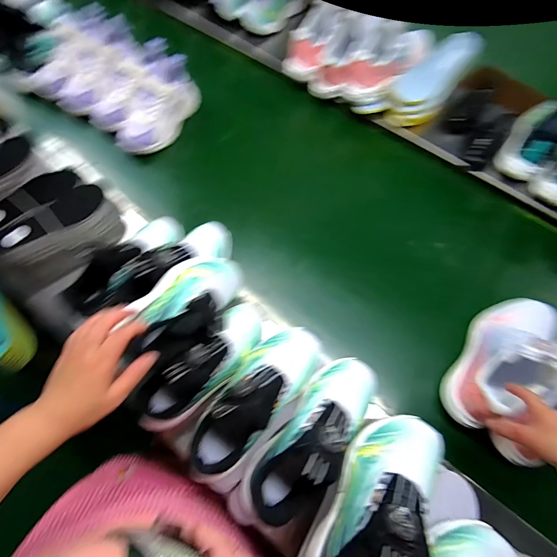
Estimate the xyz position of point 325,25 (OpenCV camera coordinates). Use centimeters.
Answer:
(10.9, -58.9, 69.9)

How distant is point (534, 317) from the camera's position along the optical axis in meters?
0.530

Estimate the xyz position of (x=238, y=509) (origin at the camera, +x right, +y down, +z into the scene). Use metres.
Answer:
(-0.053, 0.305, 0.397)

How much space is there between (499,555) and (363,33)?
90.4 cm

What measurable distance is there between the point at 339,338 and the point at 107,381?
873 millimetres

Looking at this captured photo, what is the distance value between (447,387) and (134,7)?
1.421 metres

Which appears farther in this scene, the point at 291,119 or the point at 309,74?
the point at 291,119

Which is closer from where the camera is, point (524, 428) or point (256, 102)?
point (524, 428)

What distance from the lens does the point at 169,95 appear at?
0.677m

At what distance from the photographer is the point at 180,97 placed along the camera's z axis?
696 mm

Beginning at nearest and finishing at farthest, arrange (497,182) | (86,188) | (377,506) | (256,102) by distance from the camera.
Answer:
(377,506), (86,188), (497,182), (256,102)

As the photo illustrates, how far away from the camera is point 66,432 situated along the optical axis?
286 millimetres

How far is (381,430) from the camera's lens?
14.67 inches

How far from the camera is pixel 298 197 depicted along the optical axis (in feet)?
3.508

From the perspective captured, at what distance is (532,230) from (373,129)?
0.457m

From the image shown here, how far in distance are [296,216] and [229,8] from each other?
23.89 inches

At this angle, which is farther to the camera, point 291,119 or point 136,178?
point 291,119

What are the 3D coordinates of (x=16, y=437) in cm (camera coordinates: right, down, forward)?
(-22.8, 13.9, 26.2)

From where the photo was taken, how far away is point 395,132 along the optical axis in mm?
732

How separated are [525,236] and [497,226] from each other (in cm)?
7.0

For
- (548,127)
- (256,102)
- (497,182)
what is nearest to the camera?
(548,127)

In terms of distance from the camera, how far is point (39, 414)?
27.7 centimetres

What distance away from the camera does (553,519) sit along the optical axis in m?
0.424
